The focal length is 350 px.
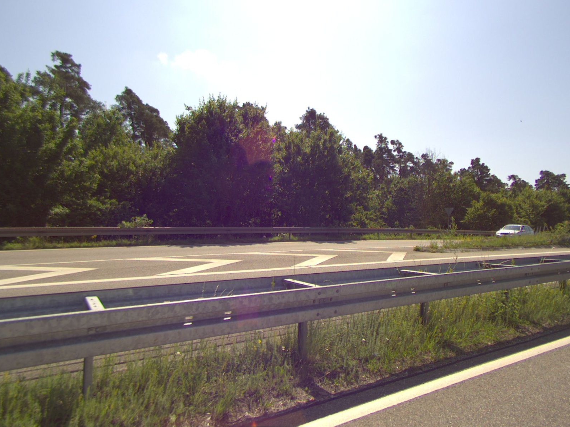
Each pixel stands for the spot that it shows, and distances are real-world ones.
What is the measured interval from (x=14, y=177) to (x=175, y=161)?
7624 mm

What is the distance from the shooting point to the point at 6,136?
543 inches

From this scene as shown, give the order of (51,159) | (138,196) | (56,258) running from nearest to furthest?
1. (56,258)
2. (51,159)
3. (138,196)

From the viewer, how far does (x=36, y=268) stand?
779 centimetres

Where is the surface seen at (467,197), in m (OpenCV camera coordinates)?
(27.96, -2.37, 55.40)

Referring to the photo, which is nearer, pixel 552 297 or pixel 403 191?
pixel 552 297

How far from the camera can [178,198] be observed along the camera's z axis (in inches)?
848

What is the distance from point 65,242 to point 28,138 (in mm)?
5361

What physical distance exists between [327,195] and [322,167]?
294 cm

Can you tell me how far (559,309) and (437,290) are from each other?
9.82 feet

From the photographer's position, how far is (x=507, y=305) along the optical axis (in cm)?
531

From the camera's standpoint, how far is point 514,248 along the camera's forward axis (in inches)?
680

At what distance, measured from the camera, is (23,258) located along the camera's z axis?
9310 millimetres

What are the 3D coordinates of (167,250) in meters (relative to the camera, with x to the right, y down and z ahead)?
(-4.08, 1.24, 11.99)

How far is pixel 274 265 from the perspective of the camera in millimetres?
9538

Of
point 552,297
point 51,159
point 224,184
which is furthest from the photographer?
point 224,184

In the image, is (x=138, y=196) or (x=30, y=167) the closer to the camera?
(x=30, y=167)

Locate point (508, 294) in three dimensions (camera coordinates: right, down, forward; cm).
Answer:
(344, 120, 560)

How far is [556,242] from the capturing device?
69.5 feet

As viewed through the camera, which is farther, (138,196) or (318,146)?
(318,146)

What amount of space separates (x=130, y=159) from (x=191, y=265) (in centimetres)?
1486

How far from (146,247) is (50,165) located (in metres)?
6.79

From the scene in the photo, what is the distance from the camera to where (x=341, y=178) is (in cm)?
2646
